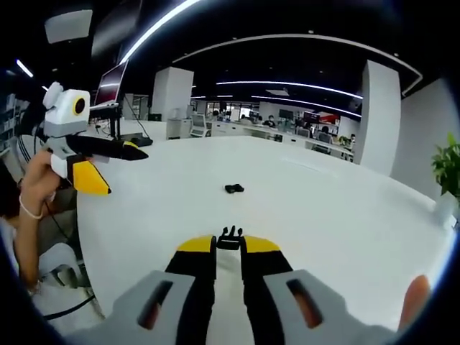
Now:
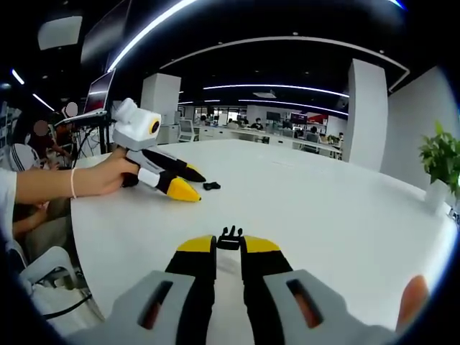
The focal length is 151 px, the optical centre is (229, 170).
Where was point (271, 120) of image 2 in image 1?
[283, 118]
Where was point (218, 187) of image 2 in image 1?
[238, 186]
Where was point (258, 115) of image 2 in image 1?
[271, 112]
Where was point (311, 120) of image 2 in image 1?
[323, 120]
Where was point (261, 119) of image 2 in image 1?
[274, 117]
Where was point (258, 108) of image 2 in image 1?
[271, 106]
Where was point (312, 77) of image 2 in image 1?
[326, 77]
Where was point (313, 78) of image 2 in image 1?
[326, 78]
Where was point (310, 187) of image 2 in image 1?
[329, 190]
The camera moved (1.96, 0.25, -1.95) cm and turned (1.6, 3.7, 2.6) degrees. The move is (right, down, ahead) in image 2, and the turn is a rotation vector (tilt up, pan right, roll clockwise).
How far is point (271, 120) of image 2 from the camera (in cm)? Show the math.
Match in image 1: (283, 118)
Lens distortion: too large to triangulate
Depth ≈ 479.9 cm
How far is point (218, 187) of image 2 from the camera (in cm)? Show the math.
Match in image 1: (238, 186)
Lens distortion: small
With the camera's turn undone = (238, 186) rotated by (-1.6, -3.7, -2.6) degrees = (229, 190)
Parallax in x = 229 − 218 = 11 px
Pixels from centre = 229 − 229 = 0 px
Depth = (focal length × move right − pixels from centre × move ahead) / parallax = (151 × 1.96 − 0 × (-1.95)) / 11 = (295.96 − 0) / 11 = 295.96 / 11 = 26.9 cm
